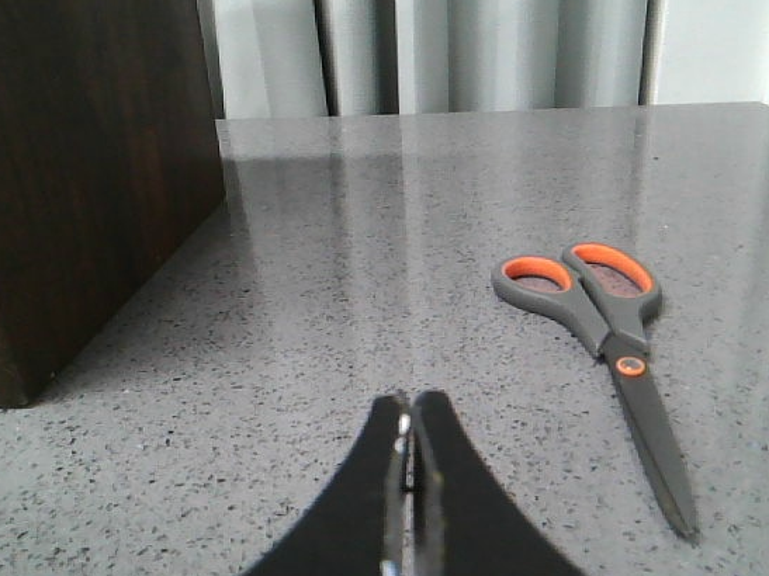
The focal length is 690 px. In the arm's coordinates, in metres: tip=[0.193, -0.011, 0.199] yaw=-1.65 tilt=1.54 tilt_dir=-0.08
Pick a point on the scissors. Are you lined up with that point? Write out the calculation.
Scissors: at (612, 333)
Where the gripper would land if lowered straight down: below the image
Error right in the image ≈ 0.079 m
Error up in the image ≈ 0.165 m
Image right, in the arm's axes = (cos(yaw), sin(yaw)) = (cos(-1.65), sin(-1.65)) = (-0.079, -0.997)
Image up, in the arm's axes = (-sin(yaw), cos(yaw)) = (0.997, -0.079)
Move = error right × image right + error up × image up = 0.079 × (-0.079, -0.997) + 0.165 × (0.997, -0.079) = (0.158, -0.092) m
Goal = tip + move = (0.193, -0.011) + (0.158, -0.092) = (0.351, -0.103) m
Distance to move = √(0.158² + (-0.092)²) = 0.183 m
Lined up (within 0.02 m)? 0.183 ≥ 0.02, so no
